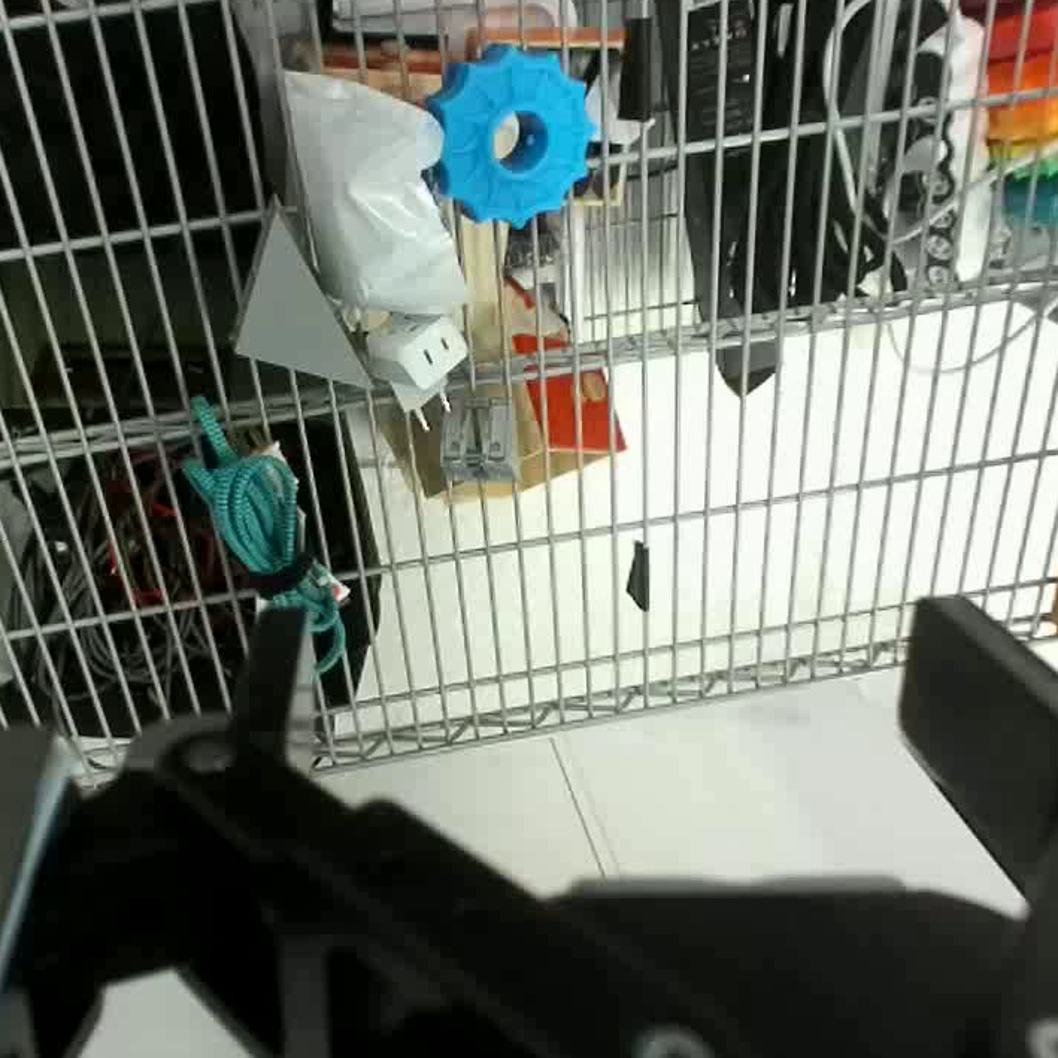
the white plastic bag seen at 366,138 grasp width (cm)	5.8
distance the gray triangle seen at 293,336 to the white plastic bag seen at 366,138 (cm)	10.5
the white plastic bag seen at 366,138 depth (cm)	49.7
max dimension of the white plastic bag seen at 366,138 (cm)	10.5
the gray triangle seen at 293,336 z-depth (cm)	55.1
